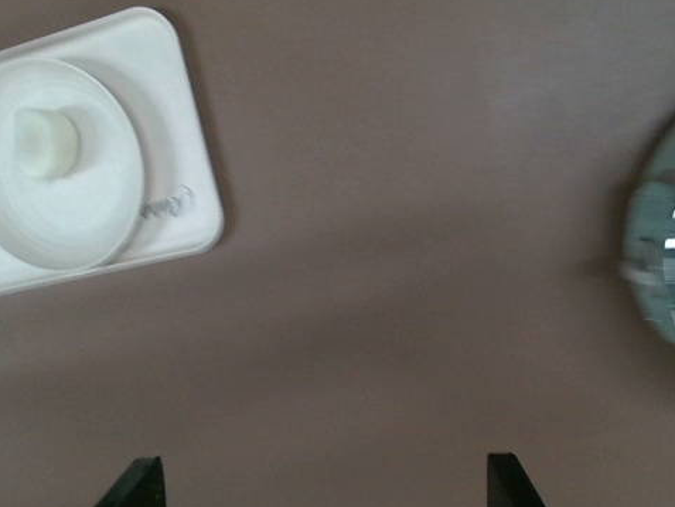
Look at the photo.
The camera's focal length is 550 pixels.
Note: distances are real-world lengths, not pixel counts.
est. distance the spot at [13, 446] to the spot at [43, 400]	7.8 centimetres
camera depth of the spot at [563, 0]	41.0 centimetres
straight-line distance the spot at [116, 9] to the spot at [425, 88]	28.8 centimetres
